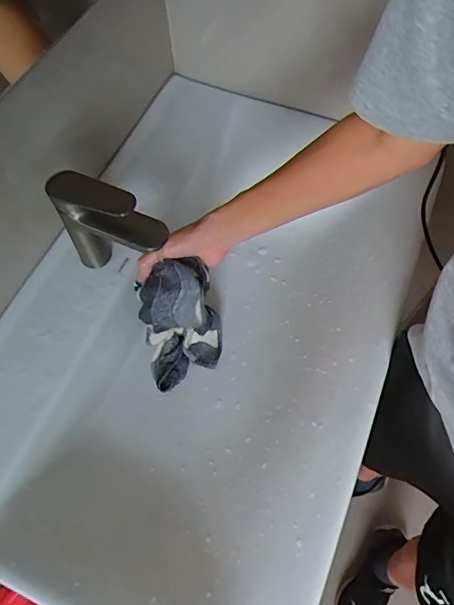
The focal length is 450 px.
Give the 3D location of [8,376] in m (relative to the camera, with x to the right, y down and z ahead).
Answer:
(-0.284, 0.097, 0.590)

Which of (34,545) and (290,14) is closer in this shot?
(34,545)

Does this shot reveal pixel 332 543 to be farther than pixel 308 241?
No

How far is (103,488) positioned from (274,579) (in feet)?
0.813

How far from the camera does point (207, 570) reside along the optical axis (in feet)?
1.755

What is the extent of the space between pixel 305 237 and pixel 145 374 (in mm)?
358

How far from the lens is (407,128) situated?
1.277ft

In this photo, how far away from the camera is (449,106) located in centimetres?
34.5

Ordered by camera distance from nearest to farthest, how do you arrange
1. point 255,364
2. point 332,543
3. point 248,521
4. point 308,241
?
point 332,543, point 248,521, point 255,364, point 308,241

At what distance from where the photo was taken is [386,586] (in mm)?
1095

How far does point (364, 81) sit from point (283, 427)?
1.372 ft

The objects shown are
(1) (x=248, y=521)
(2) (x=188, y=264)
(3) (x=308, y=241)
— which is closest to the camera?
(1) (x=248, y=521)

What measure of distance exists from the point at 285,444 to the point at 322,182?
0.328m

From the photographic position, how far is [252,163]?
32.72 inches

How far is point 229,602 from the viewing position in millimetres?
503

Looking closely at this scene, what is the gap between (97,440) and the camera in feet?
2.126

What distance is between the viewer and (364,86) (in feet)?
1.292

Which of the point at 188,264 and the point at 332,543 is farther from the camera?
the point at 188,264

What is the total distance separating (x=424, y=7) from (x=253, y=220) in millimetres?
300

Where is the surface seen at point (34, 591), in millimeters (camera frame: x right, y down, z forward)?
(-207, 310, 486)

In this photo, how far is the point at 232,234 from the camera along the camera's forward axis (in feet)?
1.945

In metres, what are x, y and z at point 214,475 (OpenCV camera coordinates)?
(-0.017, 0.239, 0.628)

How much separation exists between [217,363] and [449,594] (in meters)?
0.468
